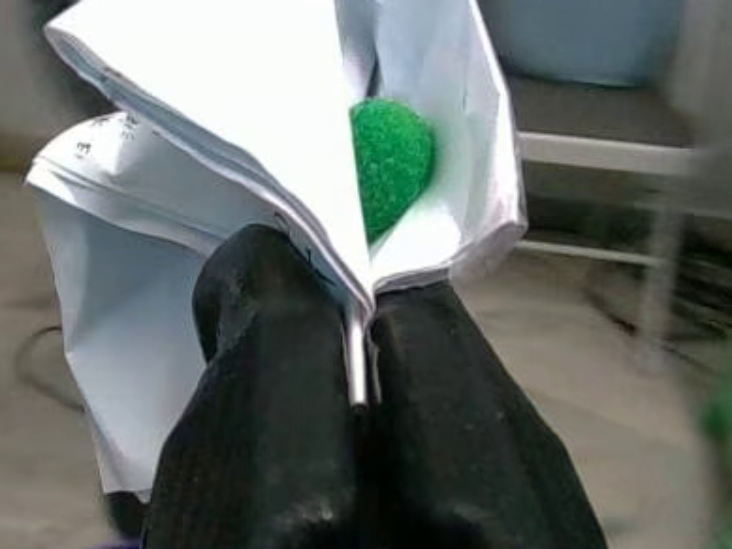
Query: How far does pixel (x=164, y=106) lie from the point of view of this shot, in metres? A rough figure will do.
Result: 0.08m or so.
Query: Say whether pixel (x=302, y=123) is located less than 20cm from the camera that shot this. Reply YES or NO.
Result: YES
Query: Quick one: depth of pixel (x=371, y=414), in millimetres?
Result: The camera is 69mm from pixel (x=371, y=414).
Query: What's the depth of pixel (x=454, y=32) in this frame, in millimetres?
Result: About 100mm.
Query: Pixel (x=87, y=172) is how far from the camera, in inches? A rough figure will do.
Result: It's about 4in away.
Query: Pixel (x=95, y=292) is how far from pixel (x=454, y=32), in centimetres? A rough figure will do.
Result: It comes to 7cm.
